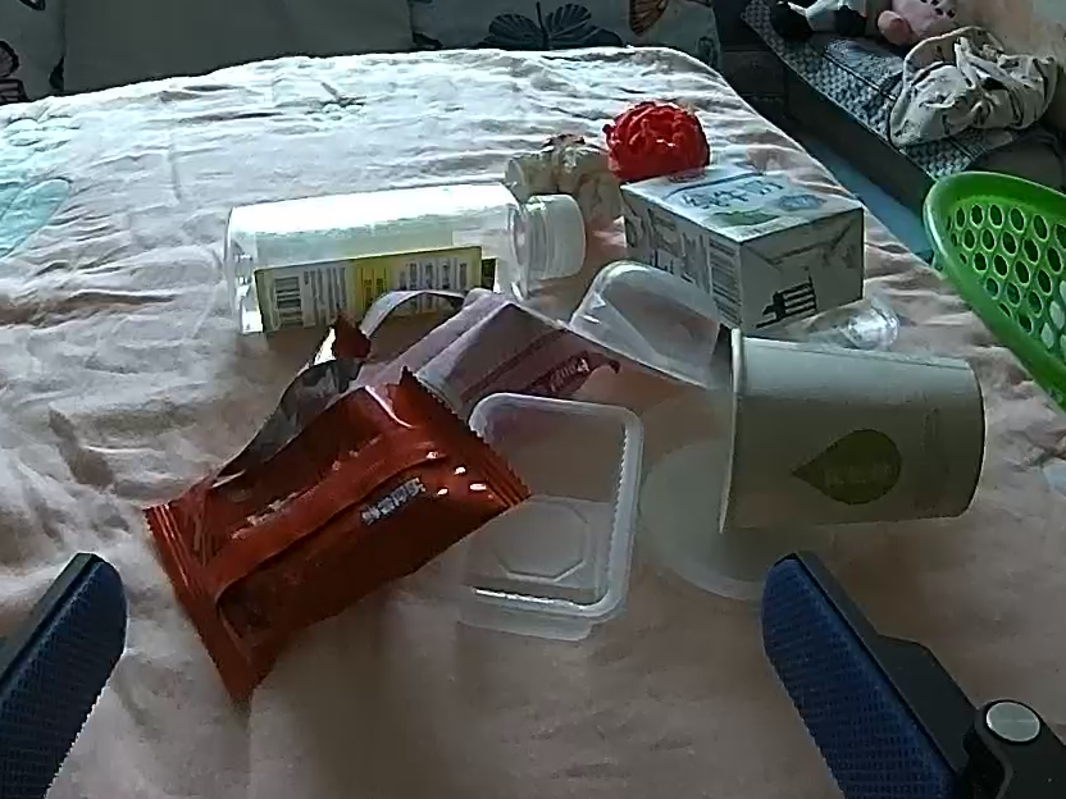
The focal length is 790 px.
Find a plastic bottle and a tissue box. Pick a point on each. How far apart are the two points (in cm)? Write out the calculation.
Plastic bottle: pixel (306, 261), depth ≈ 33.1 cm
Tissue box: pixel (775, 250), depth ≈ 27.9 cm
Gap across the image ≈ 18.4 cm
Depth gap = 33.1 - 27.9 = 5.2 cm
Straight-line distance = √(gap across the image² + depth gap²) = √(18.4² + 5.2²) = 19.1 cm
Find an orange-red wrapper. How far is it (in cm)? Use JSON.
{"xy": [385, 482], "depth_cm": 22.8}
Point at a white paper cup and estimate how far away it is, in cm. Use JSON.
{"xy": [839, 435], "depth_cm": 20.8}
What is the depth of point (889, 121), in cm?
104.7
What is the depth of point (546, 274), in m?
0.37
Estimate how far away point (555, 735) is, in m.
0.20
